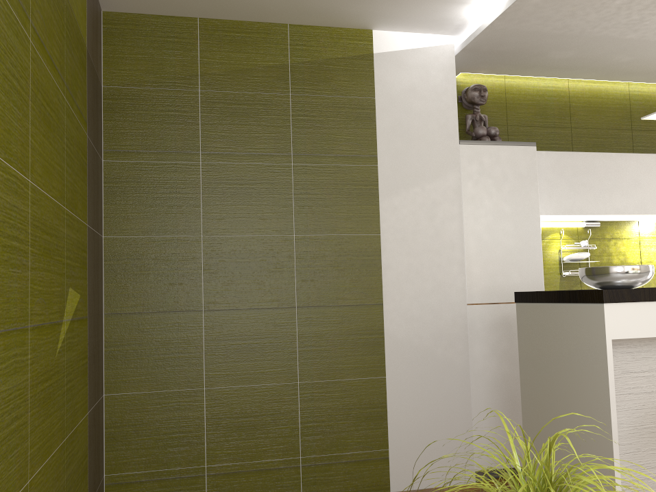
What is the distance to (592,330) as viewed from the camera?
2452 millimetres

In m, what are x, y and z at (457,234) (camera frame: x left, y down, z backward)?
(-0.79, -0.07, -3.73)

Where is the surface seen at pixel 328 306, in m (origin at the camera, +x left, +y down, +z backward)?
(0.00, 0.35, -3.51)

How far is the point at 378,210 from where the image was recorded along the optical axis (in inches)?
143

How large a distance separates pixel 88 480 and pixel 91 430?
0.22 metres

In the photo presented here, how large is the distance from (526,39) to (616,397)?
222 centimetres

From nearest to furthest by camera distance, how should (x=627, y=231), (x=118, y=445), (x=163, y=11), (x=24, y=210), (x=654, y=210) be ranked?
(x=24, y=210), (x=118, y=445), (x=163, y=11), (x=654, y=210), (x=627, y=231)

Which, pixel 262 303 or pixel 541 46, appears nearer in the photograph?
pixel 262 303

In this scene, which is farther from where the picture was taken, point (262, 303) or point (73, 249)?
point (262, 303)

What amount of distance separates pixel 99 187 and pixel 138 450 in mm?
1401

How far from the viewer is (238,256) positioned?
3414mm

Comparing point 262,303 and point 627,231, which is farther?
point 627,231

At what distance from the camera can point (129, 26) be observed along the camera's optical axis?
3.39 meters

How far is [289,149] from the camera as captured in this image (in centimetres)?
354

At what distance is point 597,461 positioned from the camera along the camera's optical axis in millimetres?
2431

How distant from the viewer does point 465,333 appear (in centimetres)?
369

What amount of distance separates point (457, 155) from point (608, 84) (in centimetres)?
171

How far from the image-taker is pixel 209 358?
3.33 meters

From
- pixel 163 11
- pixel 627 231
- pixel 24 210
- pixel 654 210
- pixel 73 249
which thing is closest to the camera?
pixel 24 210

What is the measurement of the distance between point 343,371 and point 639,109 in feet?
10.3

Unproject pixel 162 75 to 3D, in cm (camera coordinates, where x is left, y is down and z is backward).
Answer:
(93, -96, -340)

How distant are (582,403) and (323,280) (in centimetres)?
154

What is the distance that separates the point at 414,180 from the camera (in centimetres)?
370
